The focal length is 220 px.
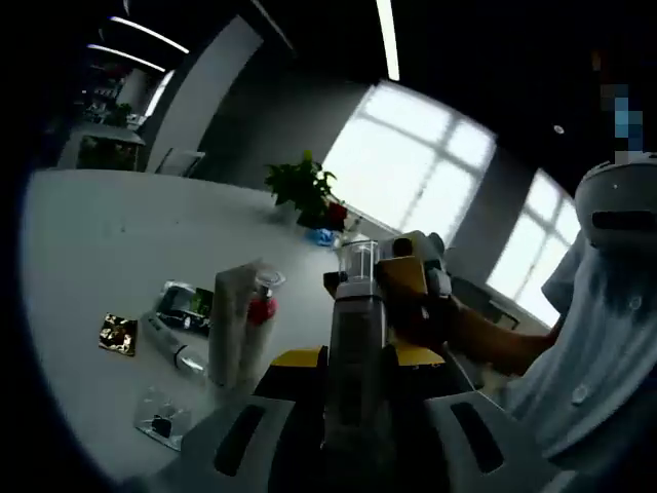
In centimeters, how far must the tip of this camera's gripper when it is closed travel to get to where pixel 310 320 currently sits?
34.7

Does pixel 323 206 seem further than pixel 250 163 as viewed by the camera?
No

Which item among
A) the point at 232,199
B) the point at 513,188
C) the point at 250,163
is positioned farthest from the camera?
the point at 250,163

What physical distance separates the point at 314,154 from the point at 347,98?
0.856 meters

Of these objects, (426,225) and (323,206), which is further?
(426,225)

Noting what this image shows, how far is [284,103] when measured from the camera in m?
2.257

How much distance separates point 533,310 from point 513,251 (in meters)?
0.974

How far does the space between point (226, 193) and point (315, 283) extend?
81.3 cm

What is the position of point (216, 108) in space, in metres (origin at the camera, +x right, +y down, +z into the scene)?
(-1.685, -1.812, 1.874)

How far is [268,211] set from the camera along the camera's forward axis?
44.00 inches

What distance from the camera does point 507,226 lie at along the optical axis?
2109 millimetres

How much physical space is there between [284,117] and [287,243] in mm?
2320

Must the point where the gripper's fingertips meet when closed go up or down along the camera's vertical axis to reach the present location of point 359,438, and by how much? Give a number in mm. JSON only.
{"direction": "down", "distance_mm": 30}

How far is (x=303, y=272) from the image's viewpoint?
654 millimetres

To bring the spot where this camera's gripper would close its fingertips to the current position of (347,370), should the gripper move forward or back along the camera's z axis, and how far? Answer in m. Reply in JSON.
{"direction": "back", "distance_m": 0.033}

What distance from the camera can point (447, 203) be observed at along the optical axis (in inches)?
87.96

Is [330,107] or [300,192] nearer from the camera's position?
[300,192]

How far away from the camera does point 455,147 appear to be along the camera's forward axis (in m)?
2.113

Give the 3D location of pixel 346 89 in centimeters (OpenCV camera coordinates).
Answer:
(-5.2, -203.8, 215.7)

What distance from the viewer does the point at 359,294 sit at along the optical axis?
11.7 centimetres

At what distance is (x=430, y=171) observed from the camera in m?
2.213

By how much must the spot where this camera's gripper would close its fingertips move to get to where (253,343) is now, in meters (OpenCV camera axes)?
(-0.108, 0.052, 0.090)

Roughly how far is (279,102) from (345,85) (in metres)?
0.888

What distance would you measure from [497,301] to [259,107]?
13.240 ft

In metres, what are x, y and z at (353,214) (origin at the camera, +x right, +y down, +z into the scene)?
(0.027, -0.334, 1.844)

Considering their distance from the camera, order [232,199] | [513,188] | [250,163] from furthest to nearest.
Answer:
[250,163]
[513,188]
[232,199]

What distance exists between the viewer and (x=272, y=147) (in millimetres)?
2371
